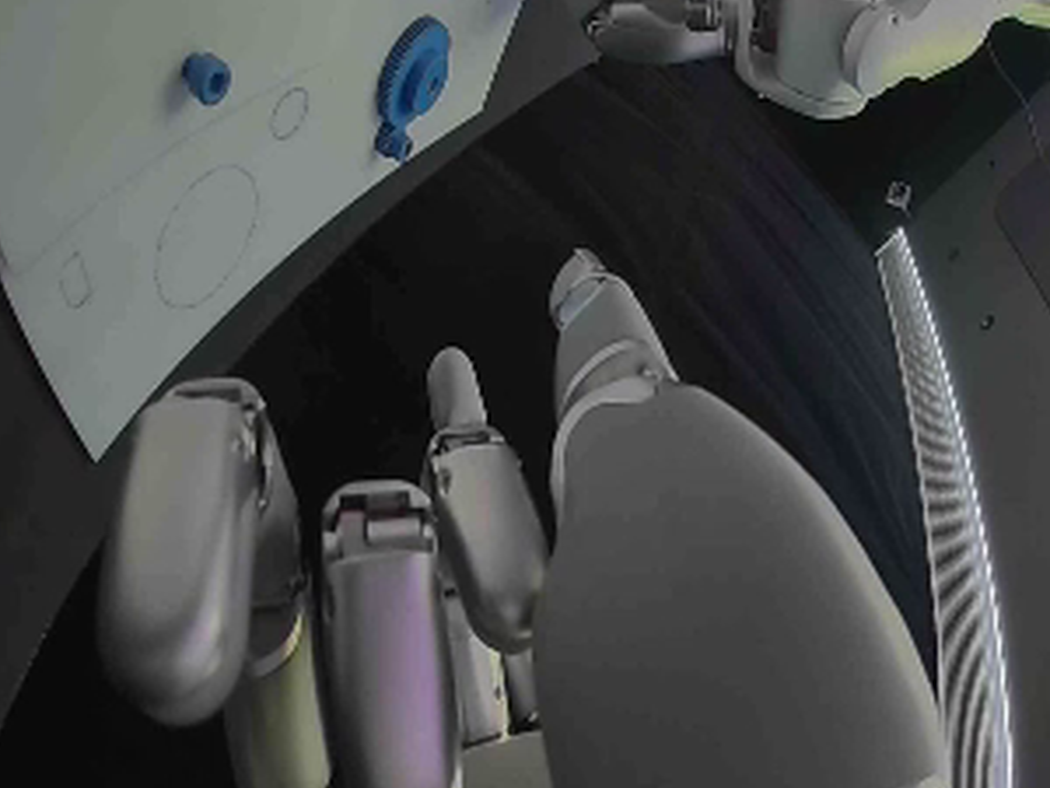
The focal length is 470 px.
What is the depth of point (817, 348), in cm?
142.1
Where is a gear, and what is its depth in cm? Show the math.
Pixel: (414, 71)
Endpoints: (406, 119), (423, 19)
Span in the image = √((423 − 406)² + (119 − 19)²) = 101 px
True span ≈ 5.1 cm
Depth = focal length × true span / span in the image = 470 × 5.1 / 101 = 23.7 cm
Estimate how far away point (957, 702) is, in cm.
102.7
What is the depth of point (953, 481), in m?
1.406
